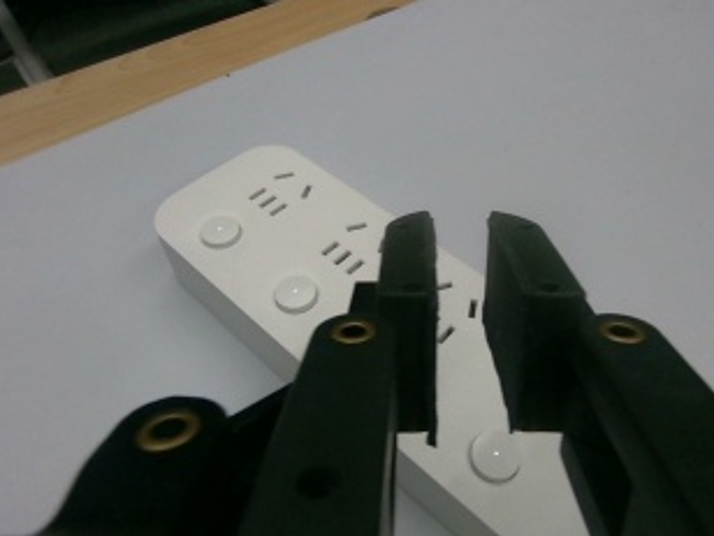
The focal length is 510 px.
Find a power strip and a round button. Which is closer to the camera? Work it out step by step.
Power strip: at (270, 230), depth ≈ 19.3 cm
Round button: at (494, 453), depth ≈ 14.5 cm
Depths: 14.5 < 19.3
Closer: round button
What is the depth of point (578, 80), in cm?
32.4
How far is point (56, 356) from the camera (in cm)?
19.1
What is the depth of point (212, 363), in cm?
19.3
